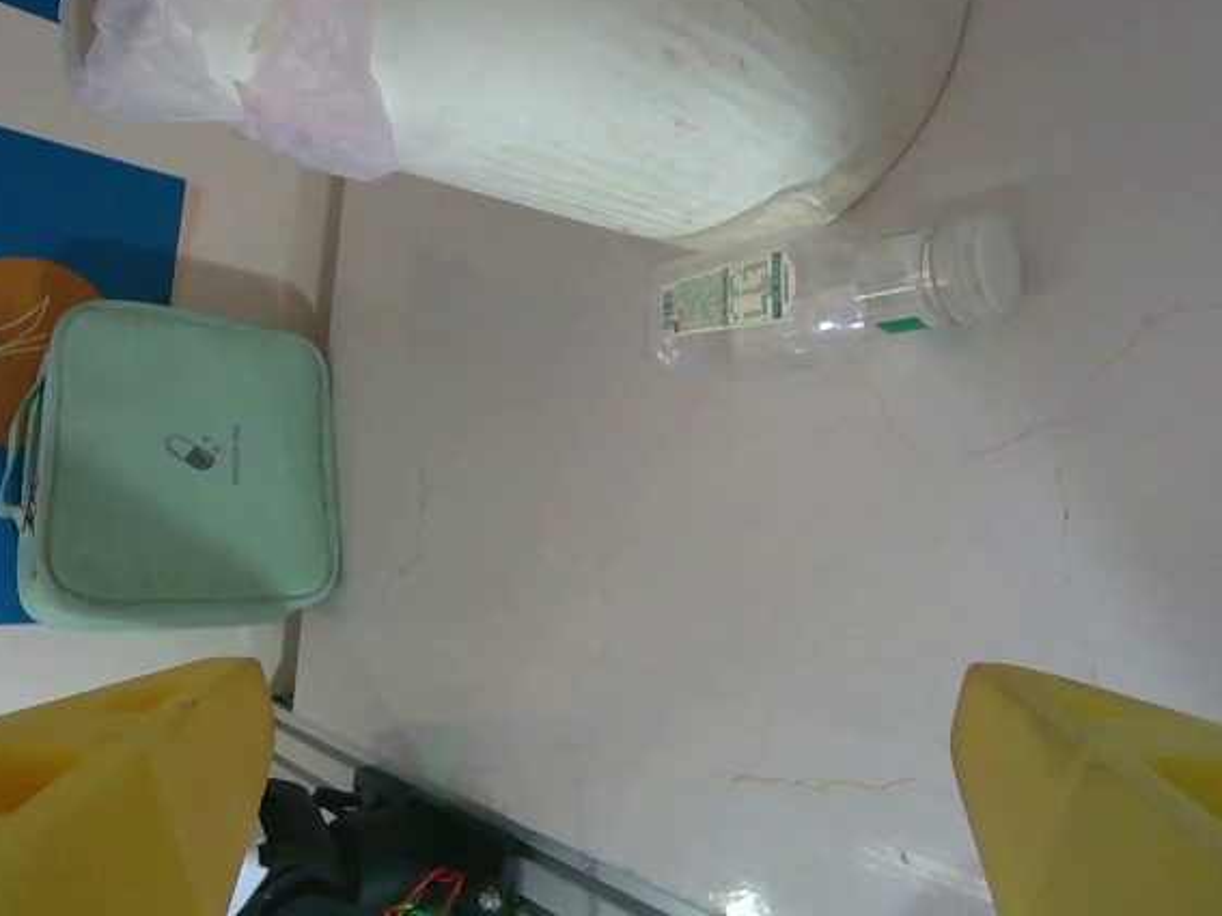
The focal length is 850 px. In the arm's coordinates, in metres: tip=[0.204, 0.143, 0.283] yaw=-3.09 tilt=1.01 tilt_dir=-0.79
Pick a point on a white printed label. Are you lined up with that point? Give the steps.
White printed label: at (751, 292)
Spot straight below the gripper: (1214, 632)
Gap right in the image ≈ -0.138 m
Gap up in the image ≈ 0.138 m
Image right, in the arm's axes = (cos(yaw), sin(yaw)) = (cos(-3.09), sin(-3.09)) = (-0.999, -0.052)
Image up, in the arm's axes = (-sin(yaw), cos(yaw)) = (0.052, -0.999)
Move = gap right · image right + gap up · image up = -0.138 · (-0.999, -0.052) + 0.138 · (0.052, -0.999) = (0.145, -0.131) m
New position = tip + move = (0.204, 0.143) + (0.145, -0.131) = (0.349, 0.012) m
Distance to move = √(0.145² + (-0.131)²) = 0.195 m
Lined up (within 0.02 m)? 0.195 ≥ 0.02, so no
